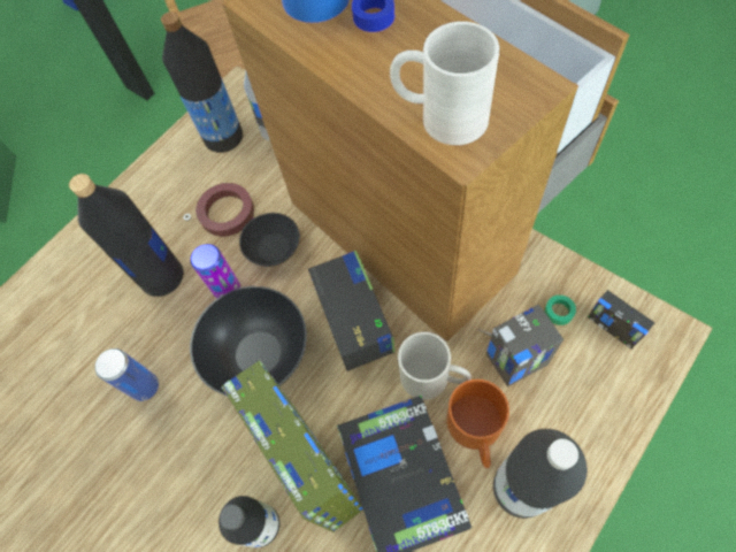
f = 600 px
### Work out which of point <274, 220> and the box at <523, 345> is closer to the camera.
Going with the box at <523, 345>.

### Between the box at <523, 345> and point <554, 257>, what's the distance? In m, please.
0.270 m or so.

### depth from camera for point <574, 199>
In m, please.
Depth: 2.106 m.

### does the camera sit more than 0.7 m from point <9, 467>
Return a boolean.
true

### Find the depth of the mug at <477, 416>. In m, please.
Around 0.986 m.

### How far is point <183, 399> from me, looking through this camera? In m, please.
Approximately 1.042 m.

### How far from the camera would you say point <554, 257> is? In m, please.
The camera is 1.108 m from point <554, 257>.

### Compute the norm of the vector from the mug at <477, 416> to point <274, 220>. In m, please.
Estimated: 0.528 m.

